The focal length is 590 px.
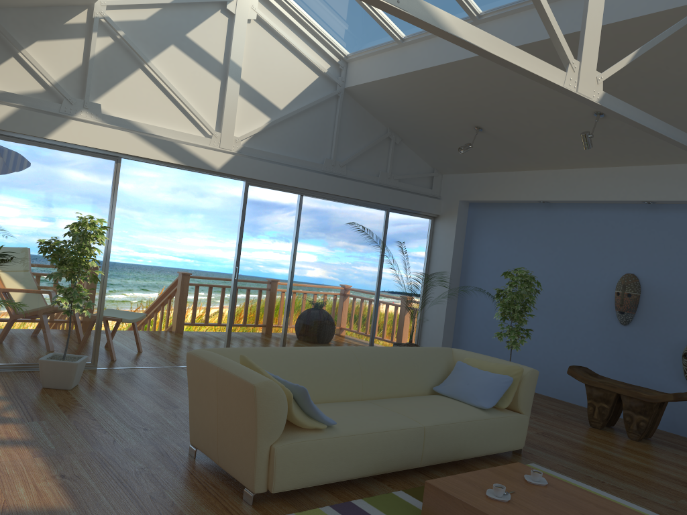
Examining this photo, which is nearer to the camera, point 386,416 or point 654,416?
point 386,416

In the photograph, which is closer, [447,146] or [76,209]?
[76,209]

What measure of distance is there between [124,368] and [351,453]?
10.4ft

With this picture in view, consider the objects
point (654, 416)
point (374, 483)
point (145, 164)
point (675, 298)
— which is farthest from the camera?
point (145, 164)

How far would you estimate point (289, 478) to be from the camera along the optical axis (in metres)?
3.07

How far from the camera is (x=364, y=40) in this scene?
21.2 feet

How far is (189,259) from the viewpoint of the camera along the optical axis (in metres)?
12.6

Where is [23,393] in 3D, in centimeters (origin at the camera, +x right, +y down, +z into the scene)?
(-241, 102, 447)

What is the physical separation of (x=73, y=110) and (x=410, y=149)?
4.11 meters

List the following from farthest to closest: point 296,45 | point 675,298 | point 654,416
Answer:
point 296,45
point 675,298
point 654,416

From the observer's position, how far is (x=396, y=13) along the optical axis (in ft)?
7.18

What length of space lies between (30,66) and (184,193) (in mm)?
7487

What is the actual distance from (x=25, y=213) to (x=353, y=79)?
3716 mm

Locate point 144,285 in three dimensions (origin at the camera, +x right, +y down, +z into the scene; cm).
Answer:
(-409, 59, 1223)

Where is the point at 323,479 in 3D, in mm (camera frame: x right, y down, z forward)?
(-110, 1193, 3201)

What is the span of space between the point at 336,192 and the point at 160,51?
7.91 feet

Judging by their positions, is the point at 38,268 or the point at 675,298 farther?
the point at 675,298

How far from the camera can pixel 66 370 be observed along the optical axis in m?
4.66

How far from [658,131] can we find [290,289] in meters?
4.22

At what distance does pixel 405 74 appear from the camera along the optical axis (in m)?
6.14

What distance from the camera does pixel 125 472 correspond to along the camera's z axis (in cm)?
325

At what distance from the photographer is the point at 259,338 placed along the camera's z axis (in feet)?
21.4

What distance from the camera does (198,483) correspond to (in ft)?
10.6
